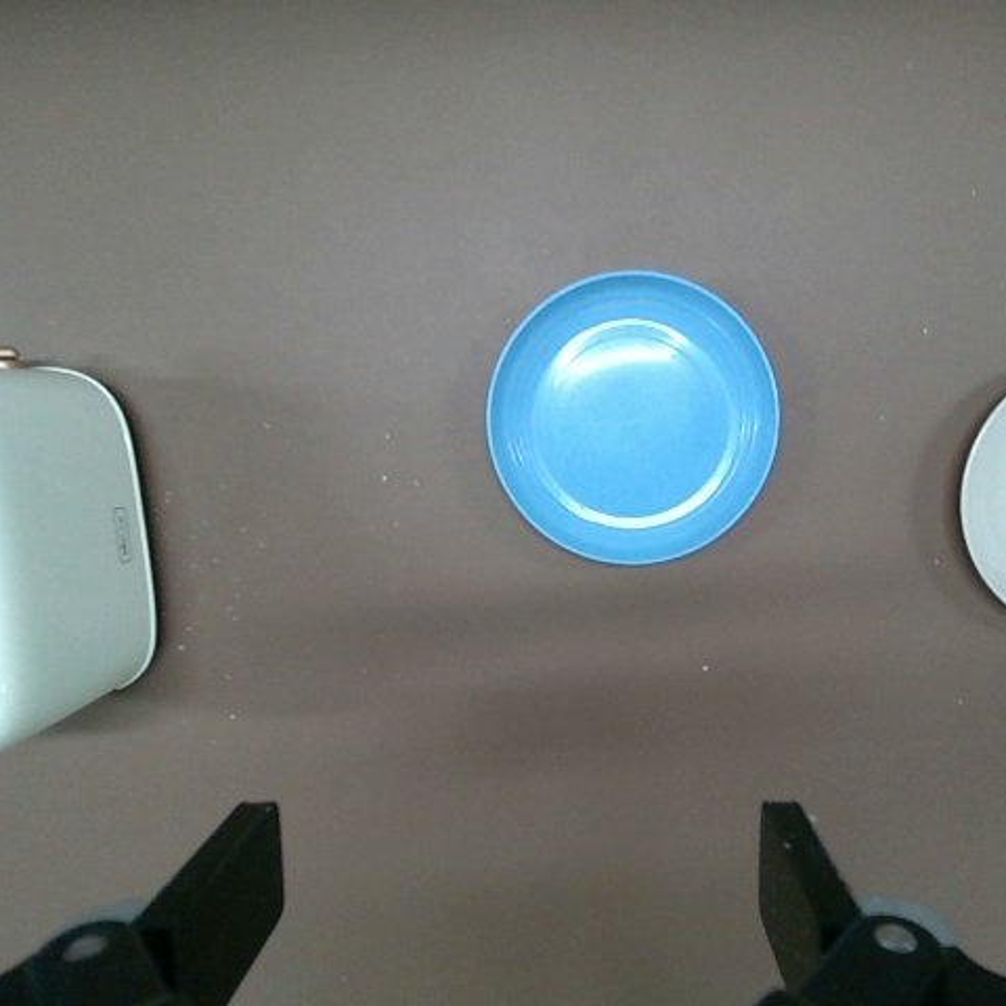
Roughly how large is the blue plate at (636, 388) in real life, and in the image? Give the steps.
Real span ≈ 19.9 cm
Edges: (487, 418), (778, 418)
Span in the image = 778 - 487 = 291 px
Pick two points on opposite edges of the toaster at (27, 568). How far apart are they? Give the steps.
Real span ≈ 22.4 cm
Edges: (27, 367), (27, 736)
Span in the image = 736 - 367 = 369 px
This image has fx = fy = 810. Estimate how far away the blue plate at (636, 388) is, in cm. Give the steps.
Depth = focal length * real span / span in the image = 810 * 19.9 / 291 = 55.4 cm
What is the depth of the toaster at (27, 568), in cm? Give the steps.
Depth = focal length * real span / span in the image = 810 * 22.4 / 369 = 49.2 cm
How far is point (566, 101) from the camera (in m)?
0.55
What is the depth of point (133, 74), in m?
0.55
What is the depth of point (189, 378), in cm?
57.5
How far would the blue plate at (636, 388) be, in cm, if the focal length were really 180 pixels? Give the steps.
Depth = focal length * real span / span in the image = 180 * 19.9 / 291 = 12.3 cm
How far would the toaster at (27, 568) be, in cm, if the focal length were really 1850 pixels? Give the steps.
Depth = focal length * real span / span in the image = 1850 * 22.4 / 369 = 112.3 cm
